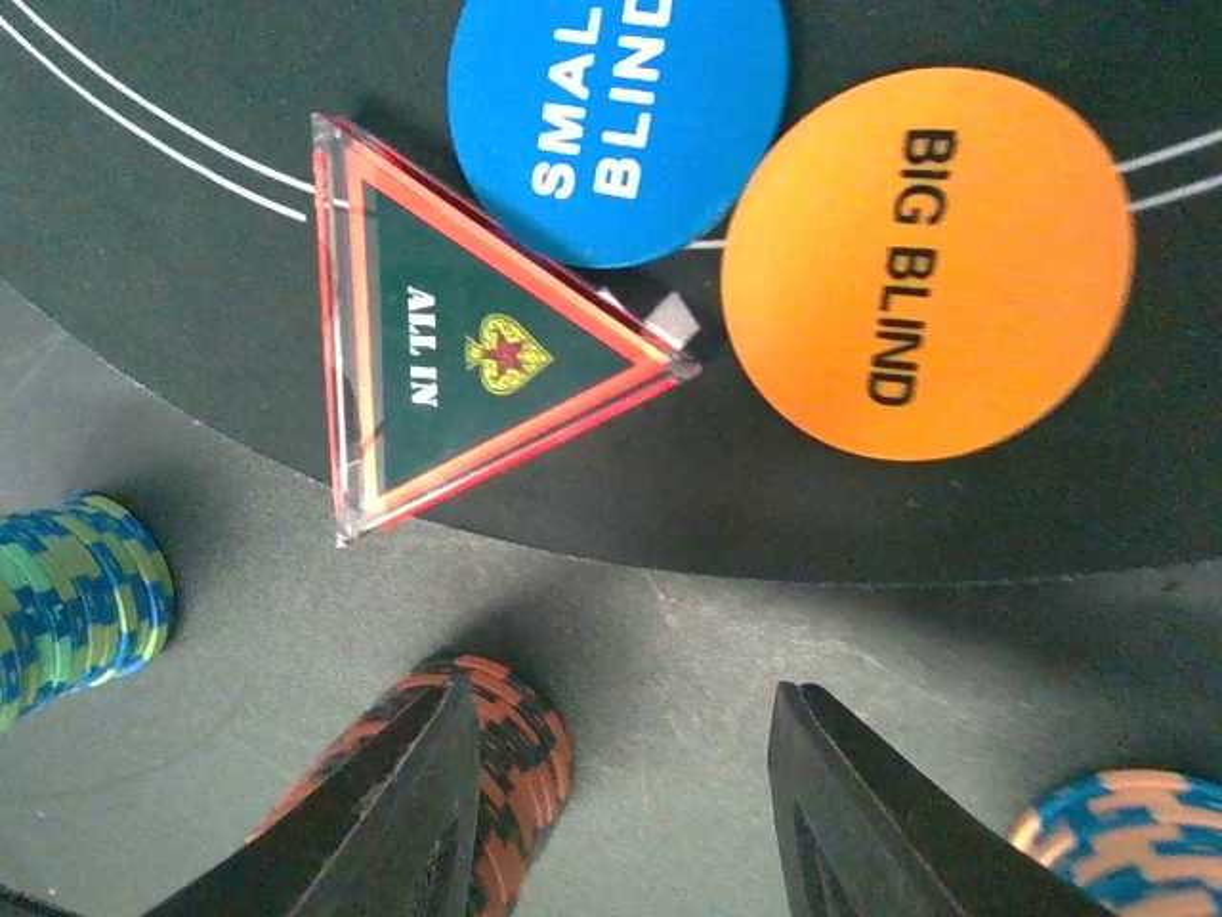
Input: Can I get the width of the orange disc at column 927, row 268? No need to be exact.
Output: About 5 cm.
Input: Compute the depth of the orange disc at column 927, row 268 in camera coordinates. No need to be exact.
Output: Maybe 9 cm.
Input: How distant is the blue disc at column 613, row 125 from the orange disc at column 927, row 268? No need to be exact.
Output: Approximately 5 cm.
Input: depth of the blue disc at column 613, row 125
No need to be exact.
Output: Its depth is about 10 cm.
